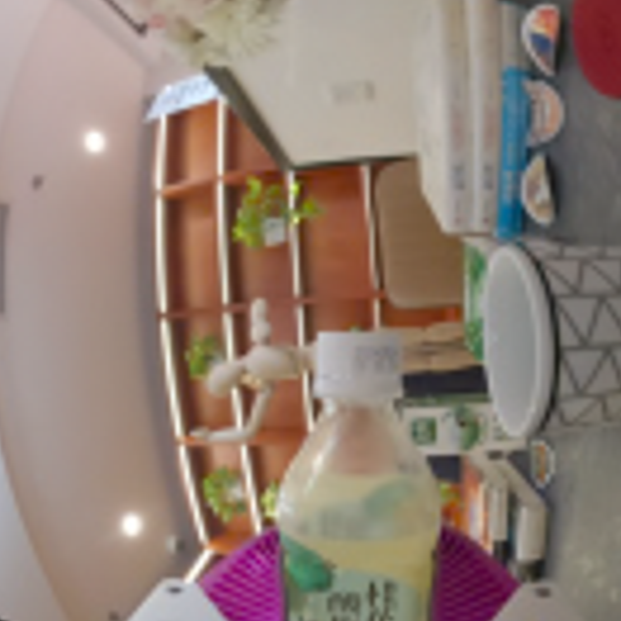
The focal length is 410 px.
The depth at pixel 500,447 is 36.6 cm.
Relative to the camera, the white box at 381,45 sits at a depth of 66.1 cm.
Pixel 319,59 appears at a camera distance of 71.5 cm.
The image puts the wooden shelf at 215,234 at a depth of 257.9 cm.
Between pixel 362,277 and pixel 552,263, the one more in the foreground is pixel 552,263.
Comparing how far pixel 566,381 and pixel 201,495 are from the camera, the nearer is pixel 566,381.
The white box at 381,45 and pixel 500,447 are 71.5 cm apart.
